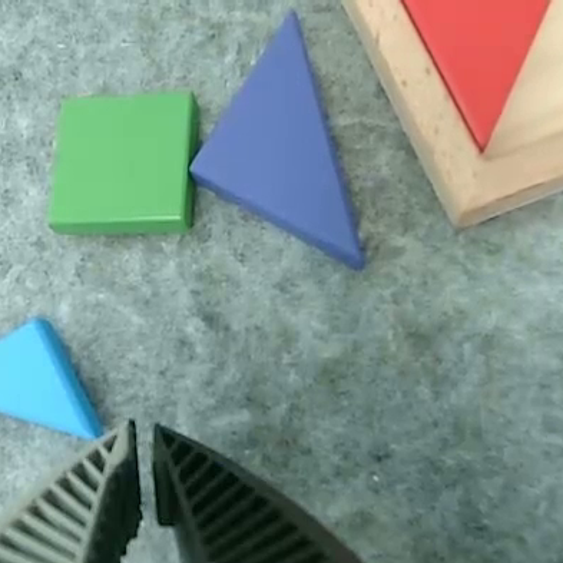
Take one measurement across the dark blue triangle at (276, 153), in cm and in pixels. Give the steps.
Real size ≈ 3.3 cm
Endpoints: (194, 178), (331, 138)
Apparent size = √((331 − 194)² + (178 − 138)²) = 143 px
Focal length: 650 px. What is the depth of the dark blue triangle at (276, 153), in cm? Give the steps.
Depth = focal length × real size ÷ apparent size = 650 × 3.3 ÷ 143 = 15.0 cm
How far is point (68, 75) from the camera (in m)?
0.178
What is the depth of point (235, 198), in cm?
15.4
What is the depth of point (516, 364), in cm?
13.9
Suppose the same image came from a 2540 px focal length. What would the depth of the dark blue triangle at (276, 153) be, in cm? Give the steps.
Depth = focal length × real size ÷ apparent size = 2540 × 3.3 ÷ 143 = 58.6 cm
